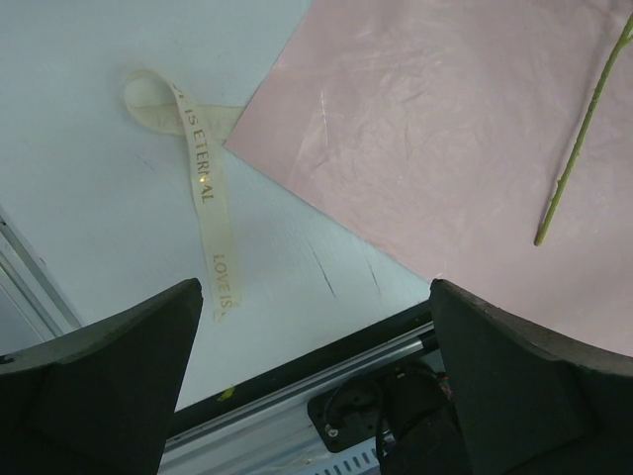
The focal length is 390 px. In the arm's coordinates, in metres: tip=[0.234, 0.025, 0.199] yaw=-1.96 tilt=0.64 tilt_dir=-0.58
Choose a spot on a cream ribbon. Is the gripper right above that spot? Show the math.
Cream ribbon: at (205, 124)
Spot straight below the gripper: (288, 207)
Error right in the image ≈ -0.062 m
Error up in the image ≈ 0.067 m
Image right, in the arm's axes = (cos(yaw), sin(yaw)) = (cos(-1.96), sin(-1.96)) = (-0.379, -0.925)
Image up, in the arm's axes = (-sin(yaw), cos(yaw)) = (0.925, -0.379)
Move = error right × image right + error up × image up = -0.062 × (-0.379, -0.925) + 0.067 × (0.925, -0.379) = (0.085, 0.032) m
New position = tip + move = (0.234, 0.025) + (0.085, 0.032) = (0.319, 0.057) m
Length of the move = √(0.085² + 0.032²) = 0.091 m
Lined up (within 0.02 m)? 0.091 ≥ 0.02, so no
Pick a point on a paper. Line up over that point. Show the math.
Paper: at (420, 119)
Spot straight below the gripper: (288, 207)
Error right in the image ≈ 0.110 m
Error up in the image ≈ 0.071 m
Image right, in the arm's axes = (cos(yaw), sin(yaw)) = (cos(-1.96), sin(-1.96)) = (-0.379, -0.925)
Image up, in the arm's axes = (-sin(yaw), cos(yaw)) = (0.925, -0.379)
Move = error right × image right + error up × image up = 0.110 × (-0.379, -0.925) + 0.071 × (0.925, -0.379) = (0.024, -0.129) m
New position = tip + move = (0.234, 0.025) + (0.024, -0.129) = (0.258, -0.104) m
Length of the move = √(0.024² + (-0.129)²) = 0.131 m
Lined up to begin with (within 0.02 m)? 0.131 ≥ 0.02, so no
